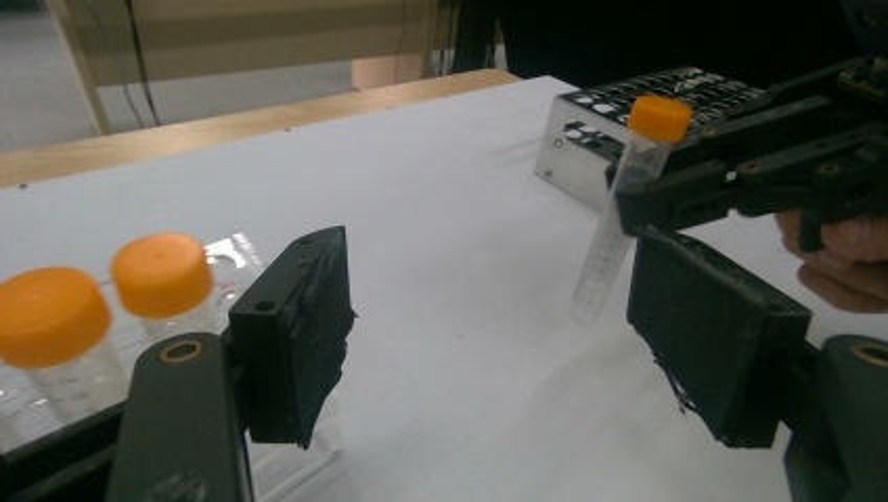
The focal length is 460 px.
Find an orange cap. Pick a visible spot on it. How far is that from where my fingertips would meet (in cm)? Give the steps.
Where the fingertips would meet: at (482, 280), depth ~ 11.4 cm
Orange cap: at (53, 308), depth ~ 9.5 cm
Forward = object depth - fingertip depth = 9.5 - 11.4 = -1.9 cm
Right of the fingertips ~ -9.1 cm
Down from the fingertips ~ 0.5 cm
Total distance = sqrt(forward**2 + right**2 + down**2) = sqrt((-1.9)**2 + (-9.1)**2 + 0.5**2) = 9.3 cm
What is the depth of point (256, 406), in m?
0.072
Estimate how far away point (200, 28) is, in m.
1.321
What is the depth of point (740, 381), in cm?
7.0
